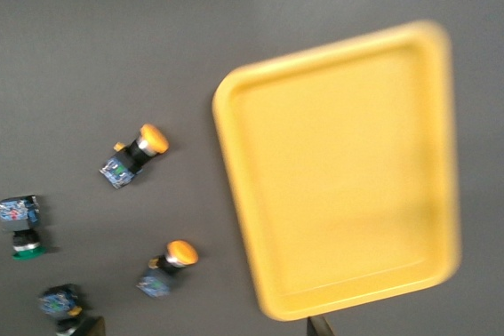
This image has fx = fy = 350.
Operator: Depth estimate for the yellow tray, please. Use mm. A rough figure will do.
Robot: 446 millimetres
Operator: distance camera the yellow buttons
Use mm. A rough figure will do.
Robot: 399 millimetres
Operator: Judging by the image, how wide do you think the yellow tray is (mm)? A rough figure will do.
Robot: 298 millimetres
